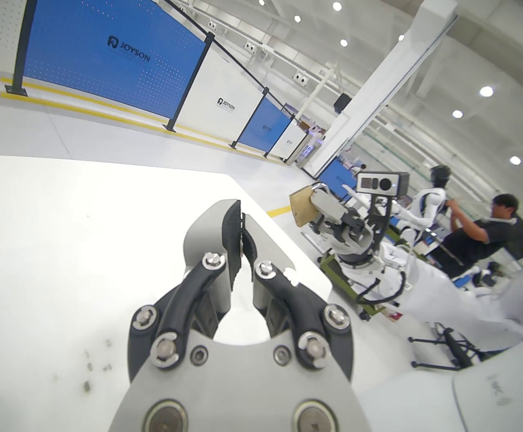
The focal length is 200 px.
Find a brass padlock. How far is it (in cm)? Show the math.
Pixel: (301, 207)
Edge pixels: (299, 189), (310, 222)
Span in pixels = √((310 − 299)² + (222 − 189)²) = 35 px
Actual span ≈ 4.7 cm
Distance = focal length × actual span / span in pixels = 200 × 4.7 / 35 = 26.9 cm
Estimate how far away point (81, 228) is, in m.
0.306
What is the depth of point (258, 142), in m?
4.249
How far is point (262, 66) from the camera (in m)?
6.389
